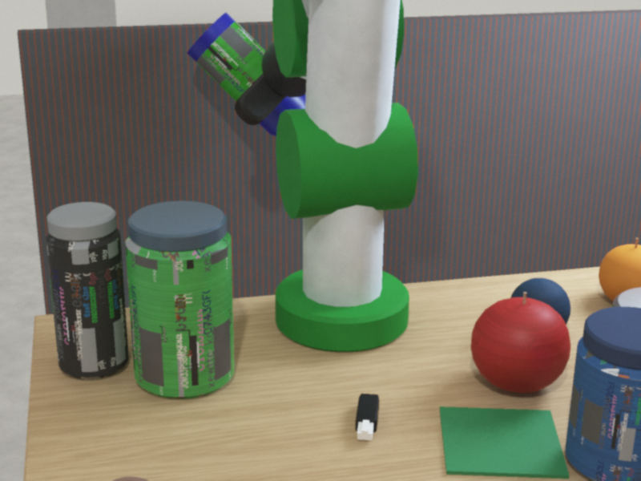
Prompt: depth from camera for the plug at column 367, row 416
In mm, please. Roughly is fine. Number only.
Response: 829

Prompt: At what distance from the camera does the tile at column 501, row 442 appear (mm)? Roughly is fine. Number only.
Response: 812

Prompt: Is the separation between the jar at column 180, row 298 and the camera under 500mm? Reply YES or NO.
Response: NO

